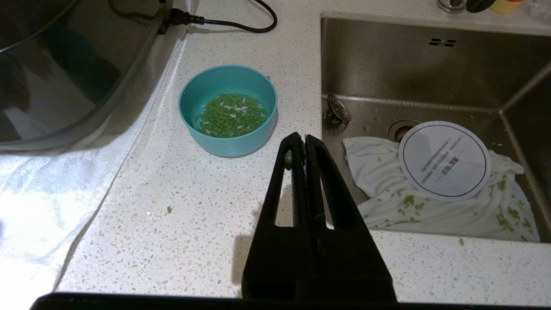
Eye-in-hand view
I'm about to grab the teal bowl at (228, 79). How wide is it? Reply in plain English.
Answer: The breadth of the teal bowl at (228, 79) is about 4.5 inches.
